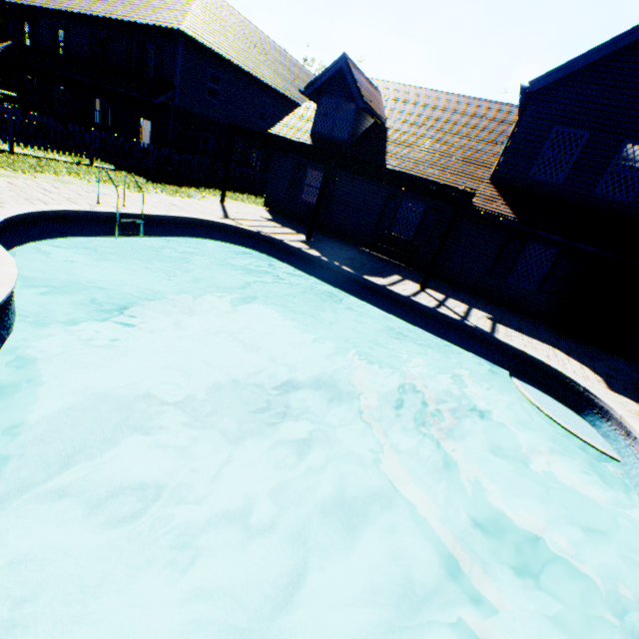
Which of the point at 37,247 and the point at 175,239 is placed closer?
the point at 37,247

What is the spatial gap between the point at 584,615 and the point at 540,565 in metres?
0.81

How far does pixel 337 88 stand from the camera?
1404cm

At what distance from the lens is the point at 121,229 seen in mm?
8711

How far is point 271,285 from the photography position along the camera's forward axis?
11688 millimetres

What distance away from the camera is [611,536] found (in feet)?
16.9

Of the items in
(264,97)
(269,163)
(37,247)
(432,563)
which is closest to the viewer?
(432,563)

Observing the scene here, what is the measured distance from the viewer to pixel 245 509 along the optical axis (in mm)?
5039

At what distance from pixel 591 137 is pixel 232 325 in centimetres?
1298

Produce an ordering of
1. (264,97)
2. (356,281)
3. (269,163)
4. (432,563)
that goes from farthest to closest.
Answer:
(269,163), (264,97), (356,281), (432,563)

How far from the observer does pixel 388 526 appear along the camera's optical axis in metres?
5.50

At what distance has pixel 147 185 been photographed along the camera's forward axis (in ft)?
43.9

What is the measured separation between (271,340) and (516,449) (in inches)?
267

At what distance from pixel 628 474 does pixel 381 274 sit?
7.77m

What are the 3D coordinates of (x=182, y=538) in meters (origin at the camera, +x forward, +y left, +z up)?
(4.43, 1.90, -3.04)

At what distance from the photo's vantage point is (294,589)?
169 inches

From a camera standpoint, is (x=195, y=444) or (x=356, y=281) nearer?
(x=195, y=444)

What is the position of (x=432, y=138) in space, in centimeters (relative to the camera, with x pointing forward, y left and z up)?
(1415, -502, 802)

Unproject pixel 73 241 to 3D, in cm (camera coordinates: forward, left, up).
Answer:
(786, 605, 193)

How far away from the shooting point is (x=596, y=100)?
1002 cm

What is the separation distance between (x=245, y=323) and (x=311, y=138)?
1007 centimetres

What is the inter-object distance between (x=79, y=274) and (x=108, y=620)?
7.66 m

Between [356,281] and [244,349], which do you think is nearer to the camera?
[244,349]
